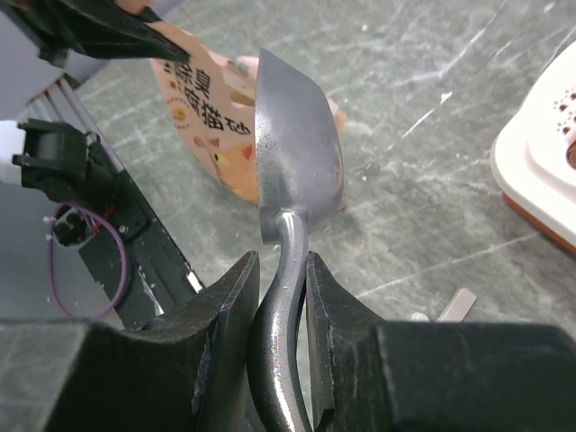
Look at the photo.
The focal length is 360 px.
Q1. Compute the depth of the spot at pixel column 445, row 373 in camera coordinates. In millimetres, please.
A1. 31

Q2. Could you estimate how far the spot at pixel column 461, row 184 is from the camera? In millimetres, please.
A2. 440

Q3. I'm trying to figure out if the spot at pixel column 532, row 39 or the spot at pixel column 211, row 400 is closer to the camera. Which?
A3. spot at pixel column 211, row 400

